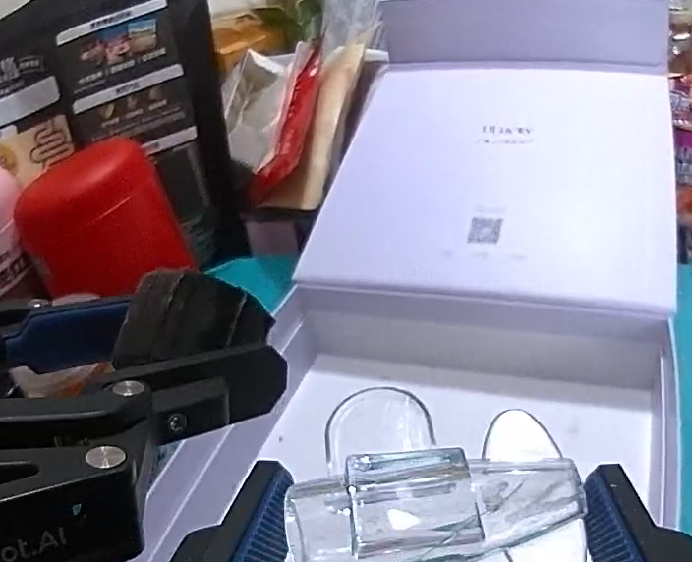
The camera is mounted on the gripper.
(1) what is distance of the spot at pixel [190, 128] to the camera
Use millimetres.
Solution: 432
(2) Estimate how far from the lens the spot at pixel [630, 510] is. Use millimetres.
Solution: 89
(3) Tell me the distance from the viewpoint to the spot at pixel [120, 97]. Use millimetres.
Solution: 414
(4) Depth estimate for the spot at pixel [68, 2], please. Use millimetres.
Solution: 381
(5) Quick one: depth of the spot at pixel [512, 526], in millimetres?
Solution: 102
